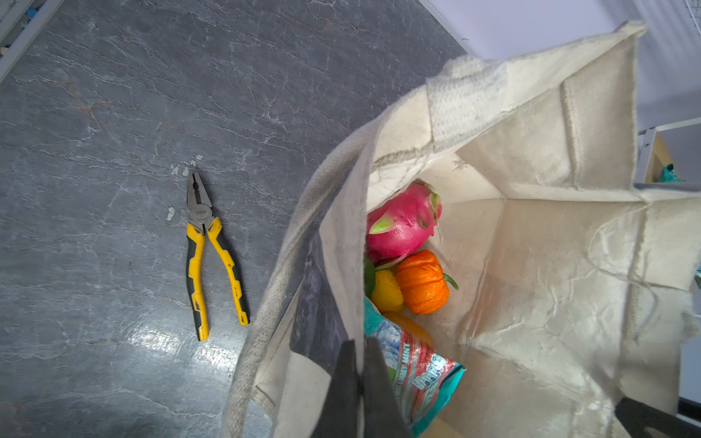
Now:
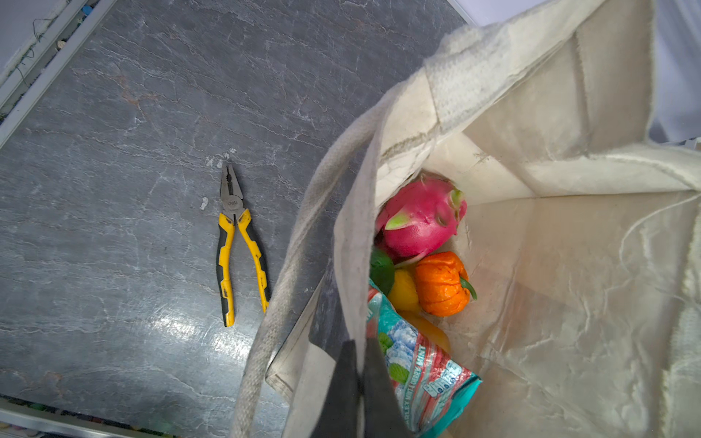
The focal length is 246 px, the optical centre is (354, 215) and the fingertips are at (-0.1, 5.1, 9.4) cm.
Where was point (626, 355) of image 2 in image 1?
[591, 332]
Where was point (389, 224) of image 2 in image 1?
[374, 228]
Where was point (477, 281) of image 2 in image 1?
[454, 277]
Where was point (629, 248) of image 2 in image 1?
[591, 245]
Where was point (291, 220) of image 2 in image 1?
[266, 226]
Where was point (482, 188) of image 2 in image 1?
[457, 191]
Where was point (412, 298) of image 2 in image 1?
[397, 299]
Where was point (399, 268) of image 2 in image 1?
[381, 269]
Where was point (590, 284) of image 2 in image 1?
[557, 275]
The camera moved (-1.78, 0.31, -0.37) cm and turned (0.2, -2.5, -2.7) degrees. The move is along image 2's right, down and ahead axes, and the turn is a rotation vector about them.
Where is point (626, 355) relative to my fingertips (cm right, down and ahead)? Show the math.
In image 1: (591, 332)
Lens distortion: small
Without the rotation = (591, 332) rotated by (-0.2, 2.5, 2.7) degrees = (607, 350)
Shift in x = 607 - 626 = -19 px
Pixels from centre = 607 - 354 = 253 px
Depth = (focal length · move right - pixels from centre · move ahead) / shift = (246 · (-1.78) - 253 · (-0.37)) / (-19) = (-437.88 - (-93.61)) / (-19) = -344.27 / (-19) = 18.1 cm
Right of the camera ≈ 20.1 cm
Down from the camera ≈ 9.7 cm
Offset = (right, down, depth) - fingertips = (20.1, 9.7, 18.1) - (-0.1, 5.1, 9.4) = (20.2, 4.6, 8.7) cm
If I closed now, would that point be between the fingertips? no
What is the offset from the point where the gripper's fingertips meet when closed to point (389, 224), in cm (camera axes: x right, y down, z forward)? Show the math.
In image 1: (374, 228)
Lens distortion: small
Without the rotation = (374, 228) rotated by (-0.2, 2.5, 2.7) degrees = (384, 230)
Shift in y = 230 - 224 = 6 px, too small to triangulate
Depth ≈ 26.6 cm
Right of the camera = (x - centre x) · depth / focal length = (389 - 354) · 26.6 / 246 = 3.8 cm
Down from the camera = (y - centre y) · depth / focal length = (224 - 215) · 26.6 / 246 = 1.0 cm
Offset = (right, down, depth) - fingertips = (3.8, 1.0, 26.6) - (-0.1, 5.1, 9.4) = (3.9, -4.1, 17.2) cm
If I closed now, would that point be between the fingertips? no
